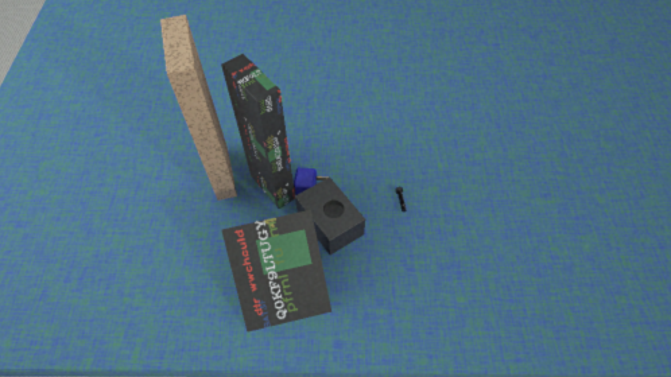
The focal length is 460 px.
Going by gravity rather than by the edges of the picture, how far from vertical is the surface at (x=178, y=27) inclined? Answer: 90 deg
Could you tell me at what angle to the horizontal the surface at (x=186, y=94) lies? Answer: 90 deg
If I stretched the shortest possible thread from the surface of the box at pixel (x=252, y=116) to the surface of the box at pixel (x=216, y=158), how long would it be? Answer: 2 centimetres
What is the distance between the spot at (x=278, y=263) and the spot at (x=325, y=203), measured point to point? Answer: 10 centimetres
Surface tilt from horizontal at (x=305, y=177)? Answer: 0 deg
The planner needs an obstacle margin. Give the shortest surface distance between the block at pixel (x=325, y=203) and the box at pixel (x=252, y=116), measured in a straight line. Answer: 2 centimetres
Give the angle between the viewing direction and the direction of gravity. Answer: 35 deg
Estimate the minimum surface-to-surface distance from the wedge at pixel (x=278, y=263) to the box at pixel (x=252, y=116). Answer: 6 centimetres
